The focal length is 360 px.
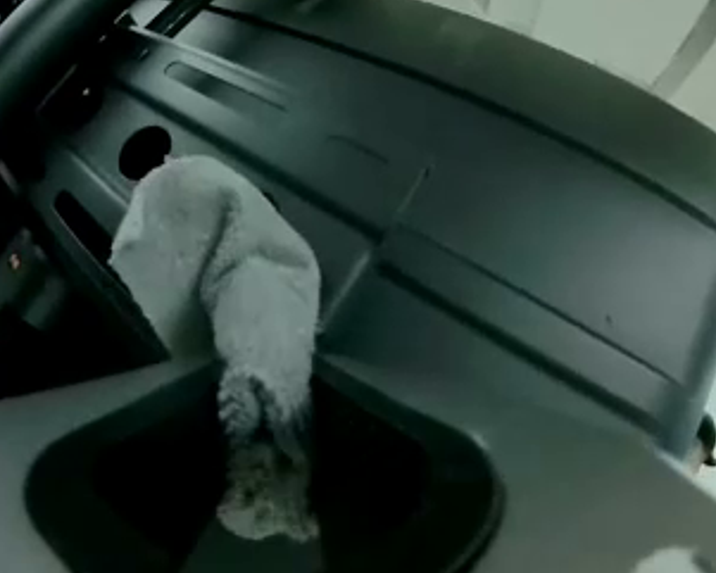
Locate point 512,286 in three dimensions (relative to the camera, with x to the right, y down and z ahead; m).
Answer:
(0.086, 0.003, 0.205)

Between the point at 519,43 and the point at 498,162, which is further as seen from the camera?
the point at 519,43

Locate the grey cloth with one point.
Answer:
[220, 255]

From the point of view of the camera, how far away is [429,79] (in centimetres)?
24.1

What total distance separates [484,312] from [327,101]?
6.81 inches

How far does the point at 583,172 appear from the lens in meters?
0.23

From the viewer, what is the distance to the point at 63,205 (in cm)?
13.8

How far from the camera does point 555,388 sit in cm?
20.2

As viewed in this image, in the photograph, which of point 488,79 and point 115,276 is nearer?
point 115,276

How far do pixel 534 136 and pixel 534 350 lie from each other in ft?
0.46

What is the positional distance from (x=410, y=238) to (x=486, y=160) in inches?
3.00

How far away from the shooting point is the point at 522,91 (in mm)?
243

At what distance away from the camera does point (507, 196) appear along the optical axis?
0.715ft

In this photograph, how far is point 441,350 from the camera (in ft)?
0.66

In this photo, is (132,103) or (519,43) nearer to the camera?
(132,103)

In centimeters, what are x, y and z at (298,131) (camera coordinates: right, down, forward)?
(-2.4, -6.4, 13.9)

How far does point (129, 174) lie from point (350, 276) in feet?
0.38

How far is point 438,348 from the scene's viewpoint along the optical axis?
0.20 metres
